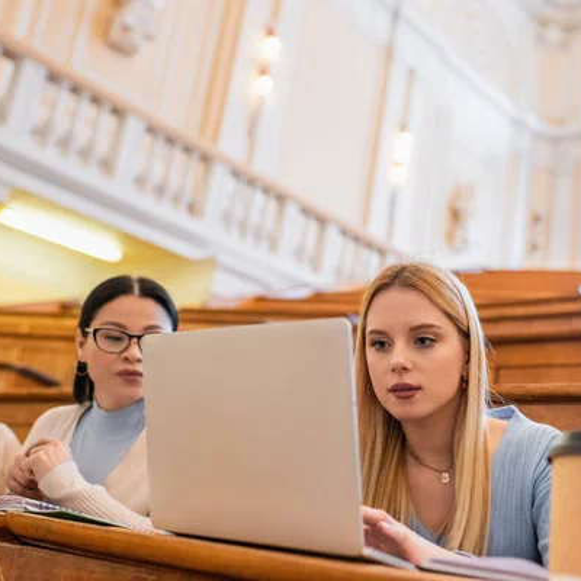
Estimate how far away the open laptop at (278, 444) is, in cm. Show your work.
Edge pixels: (144, 339), (412, 566)
Real span: about 27.6 cm
Span in pixels = sqrt((412 - 144)^2 + (566 - 339)^2) = 351 px
Focal length: about 860 px
Depth = focal length * real span / span in pixels = 860 * 27.6 / 351 = 67.6 cm
